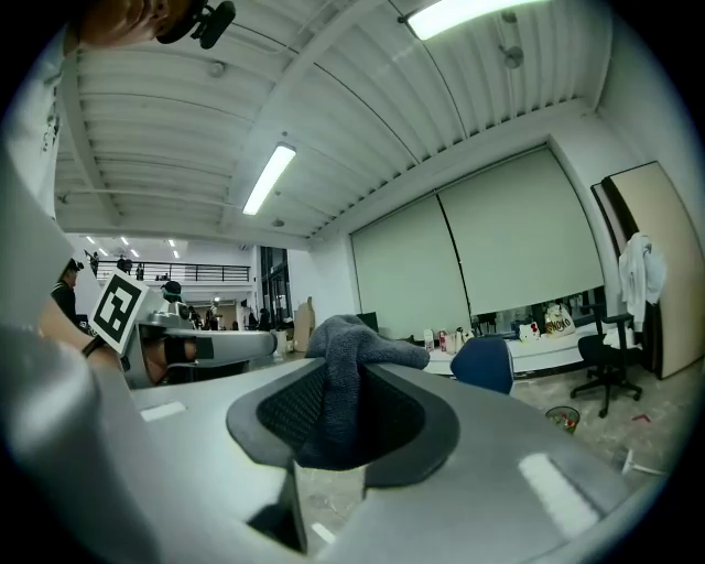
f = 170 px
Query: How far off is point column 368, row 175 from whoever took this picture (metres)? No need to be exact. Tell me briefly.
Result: Close to 2.1 m.
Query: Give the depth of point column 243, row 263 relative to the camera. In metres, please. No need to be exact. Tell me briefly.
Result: It's 7.5 m away.
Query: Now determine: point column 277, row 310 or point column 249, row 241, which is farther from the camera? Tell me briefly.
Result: It would be point column 277, row 310.
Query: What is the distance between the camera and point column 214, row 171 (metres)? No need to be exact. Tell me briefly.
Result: I'd estimate 1.4 m.
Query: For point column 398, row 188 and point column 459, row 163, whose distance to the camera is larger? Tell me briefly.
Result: That's point column 398, row 188.
